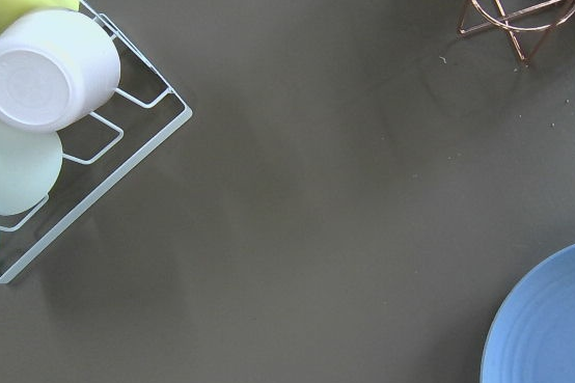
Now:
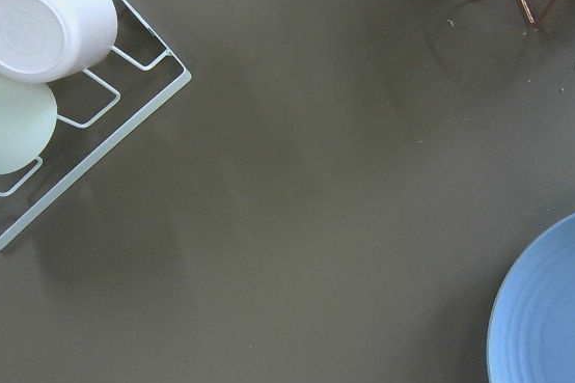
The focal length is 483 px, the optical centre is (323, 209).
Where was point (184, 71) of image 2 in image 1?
[185, 108]
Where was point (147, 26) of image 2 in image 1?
[149, 65]
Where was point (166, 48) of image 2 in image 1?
[168, 86]
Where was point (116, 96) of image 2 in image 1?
[120, 133]
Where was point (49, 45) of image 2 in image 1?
[55, 98]
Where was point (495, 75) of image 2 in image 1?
[487, 110]
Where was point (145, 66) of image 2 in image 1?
[148, 104]
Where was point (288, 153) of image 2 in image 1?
[286, 187]
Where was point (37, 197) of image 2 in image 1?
[44, 231]
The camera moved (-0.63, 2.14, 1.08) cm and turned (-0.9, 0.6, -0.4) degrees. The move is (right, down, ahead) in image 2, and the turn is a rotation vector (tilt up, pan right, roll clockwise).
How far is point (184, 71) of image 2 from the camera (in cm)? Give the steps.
Match in image 1: (185, 108)
Lens distortion: small
Without the rotation = (185, 108) rotated by (0.9, -0.6, 0.4) degrees = (180, 99)
Parallax in y = 99 - 71 = 28 px
Pixels from centre = 99 - 209 = -110 px
Depth = (focal length · move down - pixels from centre · move ahead) / parallax = (483 · 2.14 - (-110) · 1.08) / 28 = (1033.62 - (-118.8)) / 28 = 1152.42 / 28 = 41.2 cm
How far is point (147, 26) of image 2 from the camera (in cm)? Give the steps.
Match in image 1: (149, 65)
Lens distortion: small
Without the rotation = (149, 65) rotated by (0.9, -0.6, 0.4) degrees = (143, 55)
Parallax in y = 55 - 26 = 29 px
Pixels from centre = 55 - 209 = -154 px
Depth = (focal length · move down - pixels from centre · move ahead) / parallax = (483 · 2.14 - (-154) · 1.08) / 29 = (1033.62 - (-166.32)) / 29 = 1199.94 / 29 = 41.4 cm
